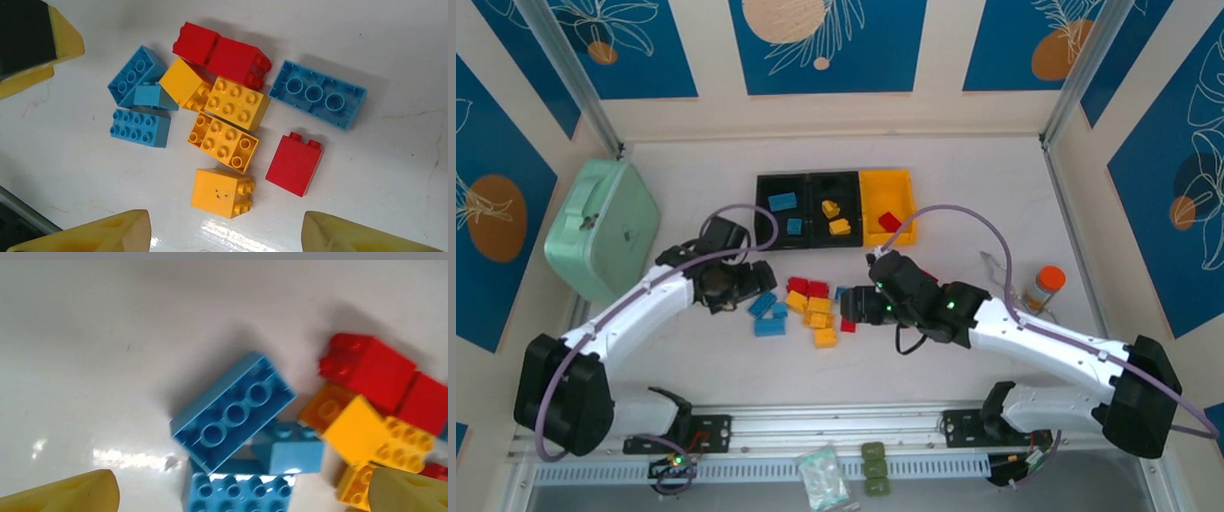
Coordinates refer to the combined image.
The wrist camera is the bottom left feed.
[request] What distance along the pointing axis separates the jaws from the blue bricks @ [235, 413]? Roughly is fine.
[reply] About 6 centimeters.
